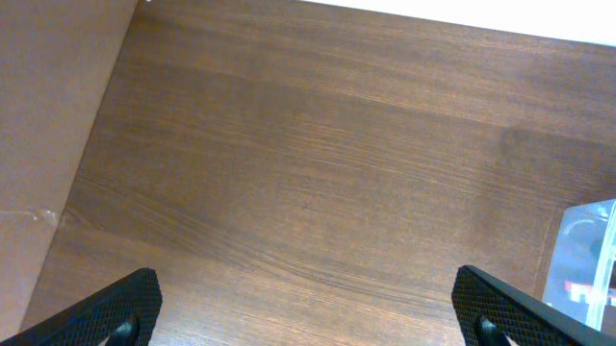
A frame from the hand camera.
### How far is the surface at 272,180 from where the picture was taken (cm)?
about 45.0 cm

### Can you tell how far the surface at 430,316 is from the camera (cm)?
about 39.9 cm

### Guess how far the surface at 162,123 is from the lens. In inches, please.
about 19.0 in

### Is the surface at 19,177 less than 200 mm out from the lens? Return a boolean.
false

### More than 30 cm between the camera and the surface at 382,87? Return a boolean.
true

